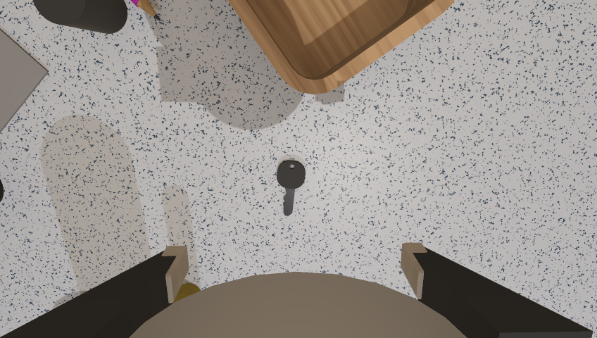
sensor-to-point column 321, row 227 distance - 30.3 cm
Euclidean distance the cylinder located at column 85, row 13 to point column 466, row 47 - 25.0 cm
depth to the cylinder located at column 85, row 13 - 21.6 cm
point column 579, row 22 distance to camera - 26.2 cm
